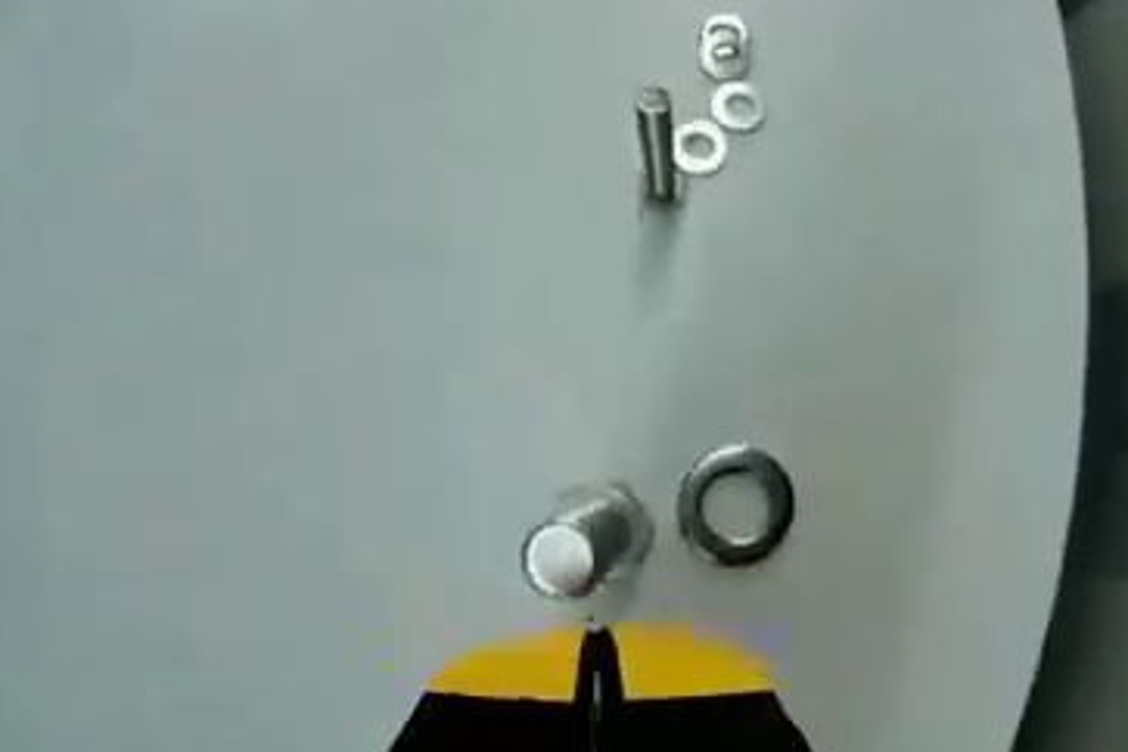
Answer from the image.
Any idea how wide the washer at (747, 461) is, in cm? around 4 cm
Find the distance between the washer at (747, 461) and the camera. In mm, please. around 205 mm
